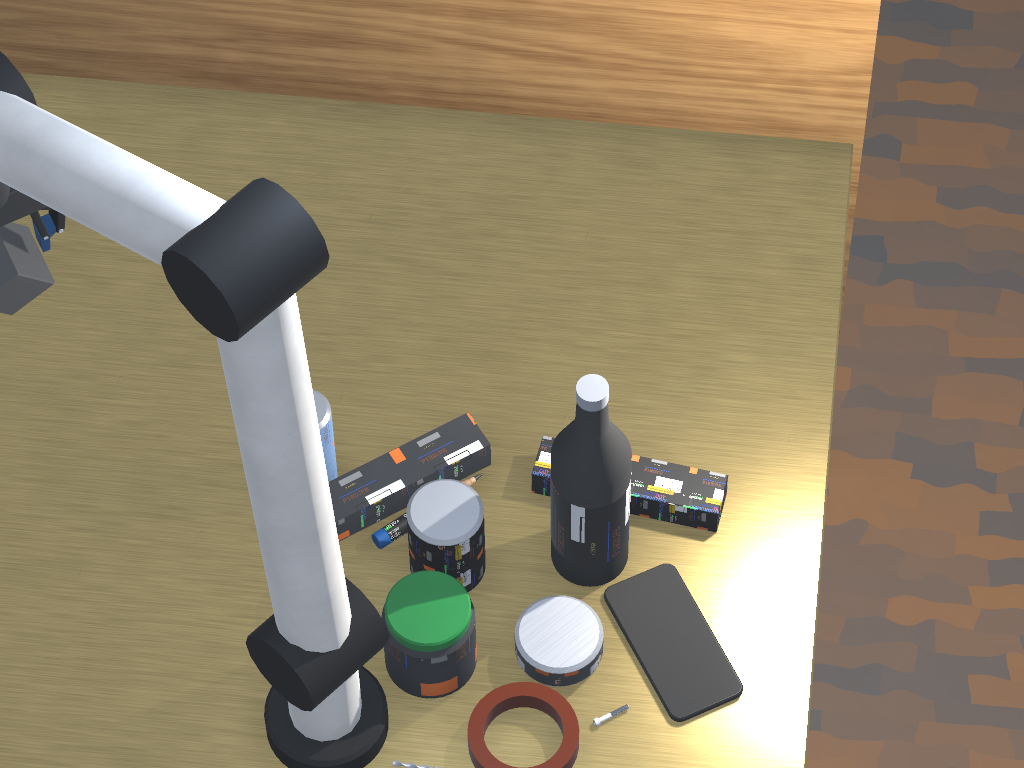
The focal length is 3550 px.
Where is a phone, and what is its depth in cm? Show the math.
Pixel: (673, 642)
Endpoints: (639, 661), (707, 623)
Apparent size = sqrt((707 - 639)^2 + (661 - 623)^2) = 78 px
Physical size ≈ 7.7 cm
Distance = focal length * physical size / apparent size = 3550 * 7.7 / 78 = 350.4 cm
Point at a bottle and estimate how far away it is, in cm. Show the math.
Pixel: (590, 491)
Endpoints: (551, 480), (630, 480)
Apparent size = 630 - 551 = 79 px
Physical size ≈ 7.4 cm
Distance = focal length * physical size / apparent size = 3550 * 7.4 / 79 = 332.5 cm
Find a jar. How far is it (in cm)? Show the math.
Pixel: (430, 634)
Endpoints: (426, 570), (433, 697)
Apparent size = sqrt((433 - 426)^2 + (697 - 570)^2) = 127 px
Physical size ≈ 12.6 cm
Distance = focal length * physical size / apparent size = 3550 * 12.6 / 127 = 352.2 cm
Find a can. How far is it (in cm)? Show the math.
Pixel: (447, 531)
Endpoints: (444, 479), (447, 573)
Apparent size = sqrt((447 - 444)^2 + (573 - 479)^2) = 94 px
Physical size ≈ 9.0 cm
Distance = focal length * physical size / apparent size = 3550 * 9.0 / 94 = 339.9 cm
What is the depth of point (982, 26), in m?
4.635
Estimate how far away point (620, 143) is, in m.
3.751
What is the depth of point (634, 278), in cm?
365.8
